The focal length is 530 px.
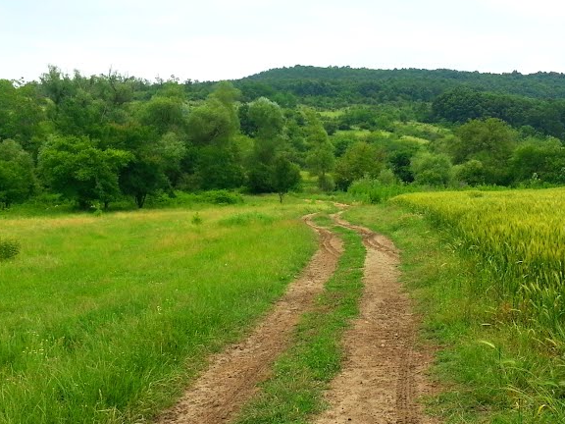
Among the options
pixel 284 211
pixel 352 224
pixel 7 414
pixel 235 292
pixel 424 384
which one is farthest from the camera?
pixel 284 211

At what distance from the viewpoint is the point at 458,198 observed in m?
28.4

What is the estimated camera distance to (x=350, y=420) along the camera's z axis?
5.60 meters

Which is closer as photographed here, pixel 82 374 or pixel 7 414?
pixel 7 414

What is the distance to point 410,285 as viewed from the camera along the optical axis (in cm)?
1226

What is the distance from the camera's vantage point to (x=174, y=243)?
21170 millimetres

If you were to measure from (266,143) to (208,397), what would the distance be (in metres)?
70.3

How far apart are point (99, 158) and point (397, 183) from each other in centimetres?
3935

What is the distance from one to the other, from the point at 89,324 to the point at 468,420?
6698mm

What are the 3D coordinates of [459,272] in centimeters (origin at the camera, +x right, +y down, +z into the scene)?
(386, 132, 1135)

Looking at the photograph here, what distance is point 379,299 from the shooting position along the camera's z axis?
11.2m

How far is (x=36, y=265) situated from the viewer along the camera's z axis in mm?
16980

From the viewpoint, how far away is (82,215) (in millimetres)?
47402

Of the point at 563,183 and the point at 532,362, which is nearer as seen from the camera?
the point at 532,362

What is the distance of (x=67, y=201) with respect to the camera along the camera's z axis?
5666 cm

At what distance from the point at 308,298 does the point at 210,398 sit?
17.6 feet

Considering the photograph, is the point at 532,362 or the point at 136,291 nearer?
the point at 532,362

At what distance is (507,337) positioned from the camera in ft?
23.7

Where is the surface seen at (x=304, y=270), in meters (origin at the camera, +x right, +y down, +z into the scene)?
(0.66, 1.67, 15.19)

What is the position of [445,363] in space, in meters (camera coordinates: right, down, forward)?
(2.22, 2.05, 7.05)

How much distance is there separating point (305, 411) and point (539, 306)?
3.62 m

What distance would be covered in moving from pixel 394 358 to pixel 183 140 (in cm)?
7070

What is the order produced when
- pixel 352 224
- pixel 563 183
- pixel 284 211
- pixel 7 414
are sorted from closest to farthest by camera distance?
pixel 7 414 → pixel 352 224 → pixel 284 211 → pixel 563 183
